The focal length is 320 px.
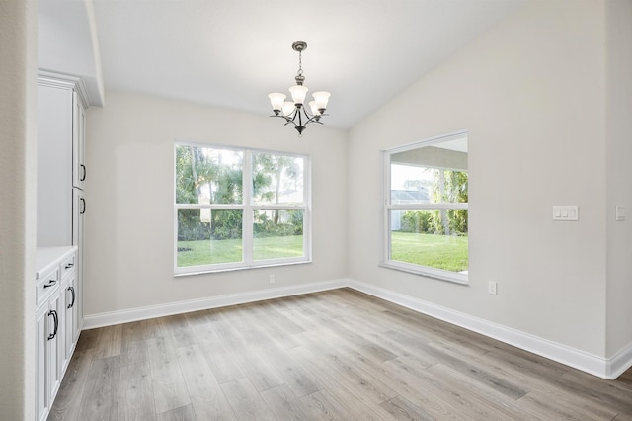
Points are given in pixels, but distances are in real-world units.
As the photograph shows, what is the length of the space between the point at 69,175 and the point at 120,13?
137cm

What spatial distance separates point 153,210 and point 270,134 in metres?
1.78

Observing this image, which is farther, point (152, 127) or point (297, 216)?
point (297, 216)

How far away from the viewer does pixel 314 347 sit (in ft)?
9.45

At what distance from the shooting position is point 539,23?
2.69 meters

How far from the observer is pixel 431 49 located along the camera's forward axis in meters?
3.32

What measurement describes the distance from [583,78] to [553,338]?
210 centimetres

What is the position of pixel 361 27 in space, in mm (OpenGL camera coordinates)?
(427, 1703, -2943)

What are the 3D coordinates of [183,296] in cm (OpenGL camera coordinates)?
(-160, -104, -381)

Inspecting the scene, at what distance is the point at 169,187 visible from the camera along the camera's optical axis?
3.73m

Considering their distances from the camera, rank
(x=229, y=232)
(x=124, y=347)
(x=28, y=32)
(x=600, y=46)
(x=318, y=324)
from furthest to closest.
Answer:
(x=229, y=232) > (x=318, y=324) > (x=124, y=347) > (x=600, y=46) > (x=28, y=32)

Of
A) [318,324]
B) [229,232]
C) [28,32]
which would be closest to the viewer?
[28,32]

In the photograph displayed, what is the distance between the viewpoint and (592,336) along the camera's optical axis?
243 cm

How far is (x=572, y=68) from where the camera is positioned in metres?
2.52

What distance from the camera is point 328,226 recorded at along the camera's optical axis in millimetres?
4930

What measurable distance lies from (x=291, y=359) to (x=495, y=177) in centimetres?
252

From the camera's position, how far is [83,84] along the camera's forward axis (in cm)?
273

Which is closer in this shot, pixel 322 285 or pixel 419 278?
pixel 419 278

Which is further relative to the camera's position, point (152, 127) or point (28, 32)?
point (152, 127)

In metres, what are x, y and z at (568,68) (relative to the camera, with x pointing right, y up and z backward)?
(2.03, 1.14, -2.54)

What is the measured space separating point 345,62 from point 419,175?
1.66 meters

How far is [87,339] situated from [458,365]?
3.36 m

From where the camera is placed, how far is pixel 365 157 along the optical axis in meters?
4.72
